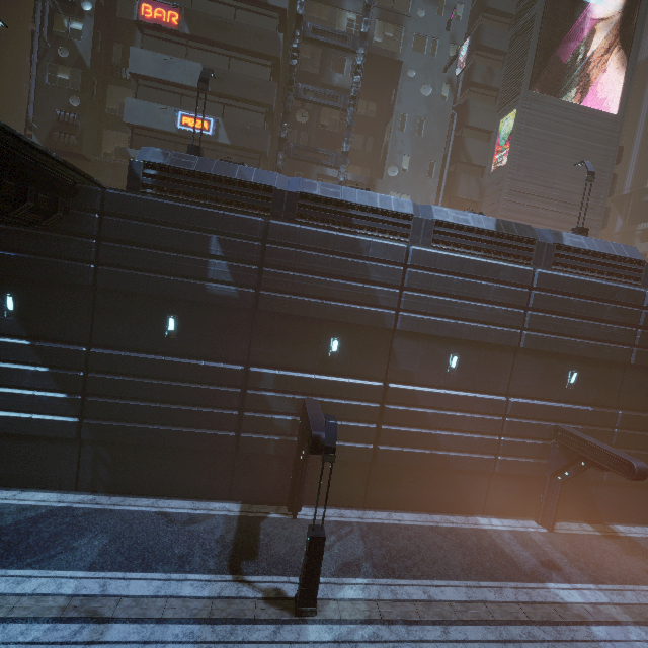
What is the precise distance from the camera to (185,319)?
42.4ft

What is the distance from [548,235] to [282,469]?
1632 centimetres

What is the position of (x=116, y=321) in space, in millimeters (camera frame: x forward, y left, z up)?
(12609, 8058, 99)

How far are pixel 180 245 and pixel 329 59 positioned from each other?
846 inches

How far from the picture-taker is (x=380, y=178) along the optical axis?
27.2 meters

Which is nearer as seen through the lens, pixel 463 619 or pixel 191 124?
pixel 463 619

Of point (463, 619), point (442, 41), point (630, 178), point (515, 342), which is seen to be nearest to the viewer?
point (463, 619)

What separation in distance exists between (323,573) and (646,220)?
184 feet

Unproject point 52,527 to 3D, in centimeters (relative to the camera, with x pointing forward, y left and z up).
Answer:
(1118, 938, -700)

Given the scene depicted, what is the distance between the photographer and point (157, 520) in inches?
480

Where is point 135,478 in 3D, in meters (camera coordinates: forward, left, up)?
(13.30, 7.75, -6.34)

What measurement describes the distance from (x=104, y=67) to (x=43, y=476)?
26012mm

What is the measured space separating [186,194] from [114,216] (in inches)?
108

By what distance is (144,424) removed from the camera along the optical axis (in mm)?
12992

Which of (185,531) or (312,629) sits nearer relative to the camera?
(312,629)

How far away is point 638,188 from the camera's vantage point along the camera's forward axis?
4269 cm

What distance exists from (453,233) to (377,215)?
3571mm

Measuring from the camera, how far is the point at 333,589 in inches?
411

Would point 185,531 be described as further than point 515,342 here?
No

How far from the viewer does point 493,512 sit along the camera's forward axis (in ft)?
51.6

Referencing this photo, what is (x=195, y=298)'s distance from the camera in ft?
41.7

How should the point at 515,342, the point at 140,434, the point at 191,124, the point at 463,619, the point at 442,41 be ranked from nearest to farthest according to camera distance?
the point at 463,619 → the point at 140,434 → the point at 515,342 → the point at 191,124 → the point at 442,41

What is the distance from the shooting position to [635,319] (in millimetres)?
15453
